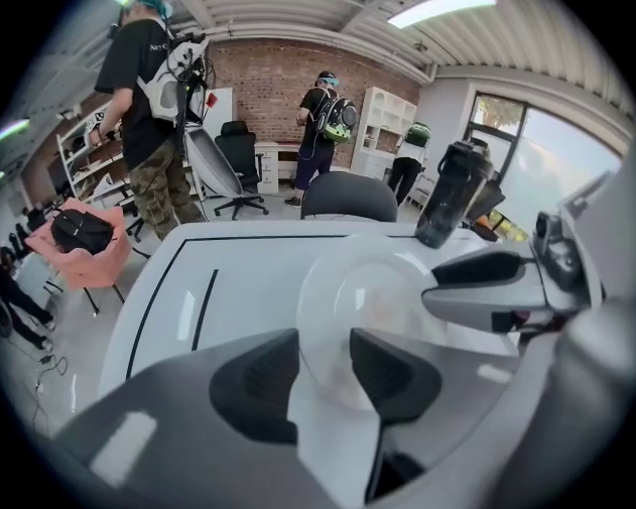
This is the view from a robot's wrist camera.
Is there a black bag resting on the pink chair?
Yes, there is.
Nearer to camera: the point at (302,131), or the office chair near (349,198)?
The office chair near (349,198) is the nearer one.
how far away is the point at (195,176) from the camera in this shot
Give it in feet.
Roughly 5.3 feet from the viewpoint.
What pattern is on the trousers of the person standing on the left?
Camouflage
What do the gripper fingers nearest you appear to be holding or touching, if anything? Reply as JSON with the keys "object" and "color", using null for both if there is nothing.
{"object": "plate", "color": "white"}
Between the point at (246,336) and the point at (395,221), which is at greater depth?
I think the point at (395,221).
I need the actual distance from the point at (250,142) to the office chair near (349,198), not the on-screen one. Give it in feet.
Straight line: 5.5 feet.
